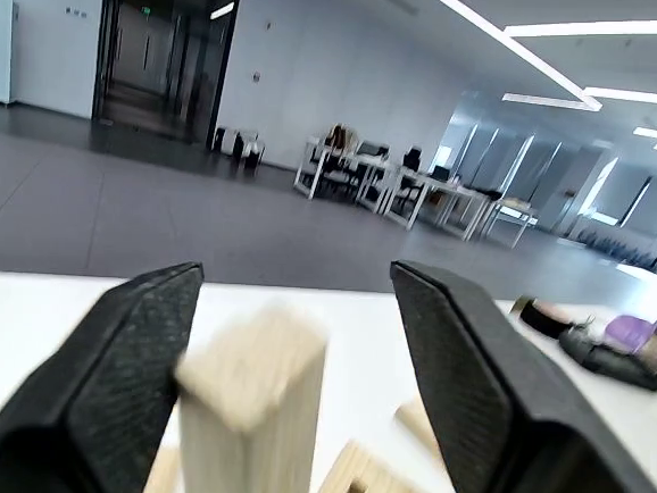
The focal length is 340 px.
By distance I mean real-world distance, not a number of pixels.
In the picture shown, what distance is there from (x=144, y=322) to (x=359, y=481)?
23.7 centimetres

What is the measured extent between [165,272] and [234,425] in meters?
0.038

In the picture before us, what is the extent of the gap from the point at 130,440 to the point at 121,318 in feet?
0.071

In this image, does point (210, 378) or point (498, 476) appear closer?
point (498, 476)

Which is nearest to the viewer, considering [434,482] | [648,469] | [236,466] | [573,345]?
[236,466]

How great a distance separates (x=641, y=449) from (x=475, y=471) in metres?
0.562

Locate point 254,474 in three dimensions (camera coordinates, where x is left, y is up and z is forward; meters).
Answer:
(0.017, -0.053, 0.077)

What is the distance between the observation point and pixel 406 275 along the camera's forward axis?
8.6 centimetres

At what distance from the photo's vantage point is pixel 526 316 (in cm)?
67.2

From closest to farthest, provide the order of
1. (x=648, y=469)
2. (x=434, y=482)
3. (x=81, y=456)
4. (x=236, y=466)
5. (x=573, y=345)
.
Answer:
(x=81, y=456)
(x=236, y=466)
(x=434, y=482)
(x=648, y=469)
(x=573, y=345)

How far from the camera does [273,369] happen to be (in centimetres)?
8.4

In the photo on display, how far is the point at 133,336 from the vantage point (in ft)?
0.204

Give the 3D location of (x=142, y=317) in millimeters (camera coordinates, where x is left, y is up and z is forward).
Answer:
(36, -14, 65)

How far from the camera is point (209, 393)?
7.5 cm

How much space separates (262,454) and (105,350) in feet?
0.143

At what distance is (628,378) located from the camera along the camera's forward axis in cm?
58.1

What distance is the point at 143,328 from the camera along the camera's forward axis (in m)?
0.065

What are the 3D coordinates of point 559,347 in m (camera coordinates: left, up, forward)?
(-0.420, -0.183, 0.627)

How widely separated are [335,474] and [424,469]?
3.79 inches

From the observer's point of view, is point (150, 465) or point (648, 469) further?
point (648, 469)

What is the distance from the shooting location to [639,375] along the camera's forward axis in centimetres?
58.4

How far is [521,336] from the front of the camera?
6.1cm

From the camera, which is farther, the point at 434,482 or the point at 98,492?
the point at 434,482
